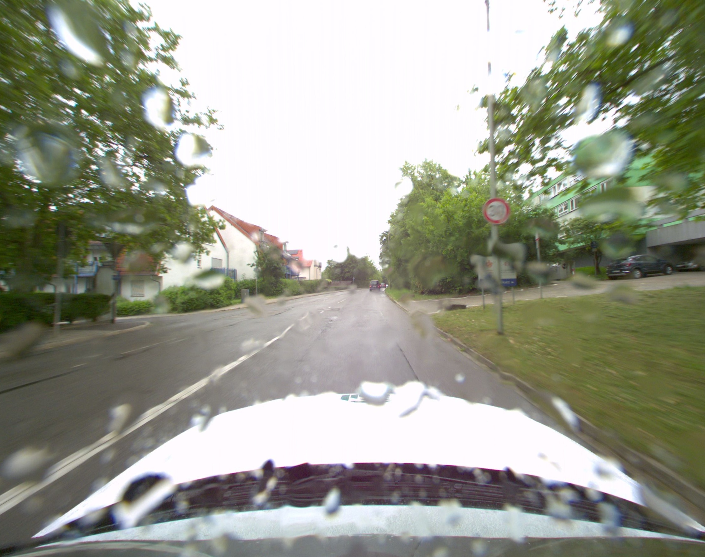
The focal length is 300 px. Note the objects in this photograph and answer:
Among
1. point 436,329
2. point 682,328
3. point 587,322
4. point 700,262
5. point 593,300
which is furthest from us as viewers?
point 700,262

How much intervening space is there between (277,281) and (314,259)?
37272 millimetres

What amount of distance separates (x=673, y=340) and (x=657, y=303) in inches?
189

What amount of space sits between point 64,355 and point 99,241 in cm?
716

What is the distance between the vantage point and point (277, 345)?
7373mm

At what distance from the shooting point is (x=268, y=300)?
91.6ft

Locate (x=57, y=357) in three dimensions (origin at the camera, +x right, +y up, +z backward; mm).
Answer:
(-6607, -1759, -6963)

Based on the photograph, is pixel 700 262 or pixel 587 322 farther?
pixel 700 262

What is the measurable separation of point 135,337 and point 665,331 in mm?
13409

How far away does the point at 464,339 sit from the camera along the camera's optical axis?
23.4ft

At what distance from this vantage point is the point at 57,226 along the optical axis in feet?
31.6

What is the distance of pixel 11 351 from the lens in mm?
7755

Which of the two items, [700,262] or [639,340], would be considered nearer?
[639,340]

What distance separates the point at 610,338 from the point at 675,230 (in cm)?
2457

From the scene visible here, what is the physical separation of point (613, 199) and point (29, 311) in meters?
18.2

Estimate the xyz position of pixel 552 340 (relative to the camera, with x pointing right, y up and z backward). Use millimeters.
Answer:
(3966, -1210, -5842)

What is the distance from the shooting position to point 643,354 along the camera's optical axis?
15.2 feet

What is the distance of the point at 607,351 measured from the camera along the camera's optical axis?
4.86 m

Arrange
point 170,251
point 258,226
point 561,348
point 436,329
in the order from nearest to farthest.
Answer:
1. point 561,348
2. point 436,329
3. point 170,251
4. point 258,226

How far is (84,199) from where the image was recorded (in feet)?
31.3

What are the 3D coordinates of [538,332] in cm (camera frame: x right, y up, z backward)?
(420, -120, -667)

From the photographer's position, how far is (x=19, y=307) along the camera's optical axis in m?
9.87

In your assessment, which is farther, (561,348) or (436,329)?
(436,329)
